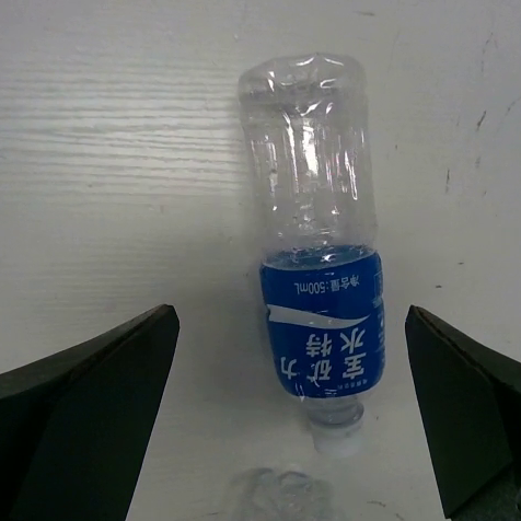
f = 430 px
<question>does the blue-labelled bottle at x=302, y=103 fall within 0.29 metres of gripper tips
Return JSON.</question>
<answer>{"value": true}</answer>
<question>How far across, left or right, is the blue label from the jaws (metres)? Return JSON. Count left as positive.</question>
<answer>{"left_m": -0.013}</answer>
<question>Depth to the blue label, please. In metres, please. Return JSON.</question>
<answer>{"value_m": 0.204}</answer>
